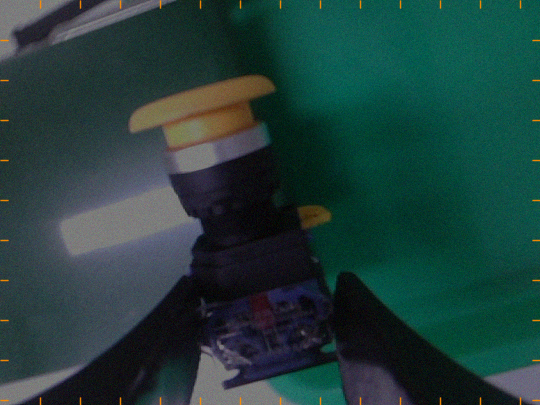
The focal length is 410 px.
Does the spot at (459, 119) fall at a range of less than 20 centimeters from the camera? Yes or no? no
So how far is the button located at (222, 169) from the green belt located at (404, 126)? My estimate is 17.3 centimeters.
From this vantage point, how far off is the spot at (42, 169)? The spot at (42, 169) sits about 19.5 centimeters away.
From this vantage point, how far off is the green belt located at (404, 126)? The depth is 24.1 centimeters.
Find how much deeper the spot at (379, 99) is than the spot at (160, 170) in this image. Roughly 5.1 centimeters farther from the camera.
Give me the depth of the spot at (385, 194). Roughly 24.4 centimeters from the viewpoint.
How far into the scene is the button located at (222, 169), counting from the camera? The camera is 9.7 centimeters from the button located at (222, 169).
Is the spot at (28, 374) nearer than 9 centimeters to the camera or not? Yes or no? no
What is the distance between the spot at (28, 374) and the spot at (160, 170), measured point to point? Roughly 11.7 centimeters in a straight line.
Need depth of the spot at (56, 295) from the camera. I'd estimate 19.8 centimeters.
